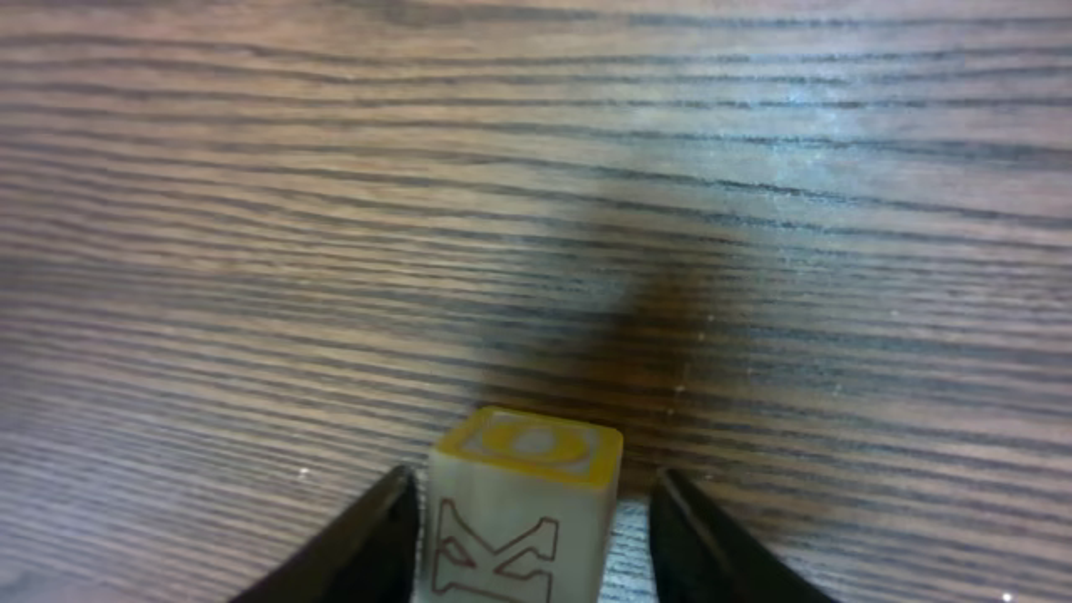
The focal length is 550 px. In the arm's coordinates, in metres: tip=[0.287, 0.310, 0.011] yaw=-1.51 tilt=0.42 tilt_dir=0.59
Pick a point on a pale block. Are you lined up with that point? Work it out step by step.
Pale block: at (523, 468)
Where the gripper would land: (529, 499)
Offset right in the image ≈ 0.001 m
Offset up in the image ≈ 0.008 m
Image right, in the arm's axes = (cos(yaw), sin(yaw)) = (cos(-1.51), sin(-1.51)) = (0.061, -0.998)
Image up, in the arm's axes = (-sin(yaw), cos(yaw)) = (0.998, 0.061)
Move = offset right × image right + offset up × image up = 0.001 × (0.061, -0.998) + 0.008 × (0.998, 0.061) = (0.008, -0.001) m
Goal = tip + move = (0.287, 0.310) + (0.008, -0.001) = (0.295, 0.309) m
Distance to move = √(0.008² + (-0.001)²) = 0.008 m
Lined up (within 0.02 m)? 0.008 < 0.02, so yes
